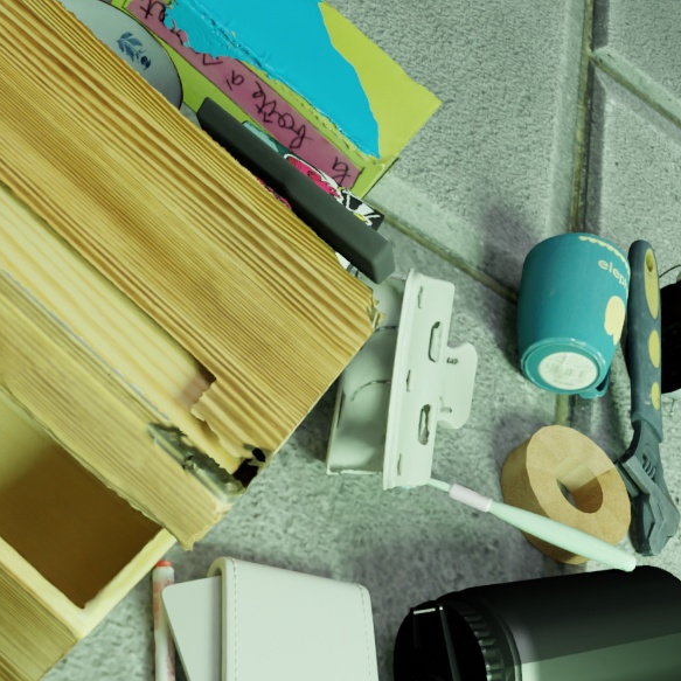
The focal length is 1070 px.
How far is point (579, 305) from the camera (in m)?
0.78
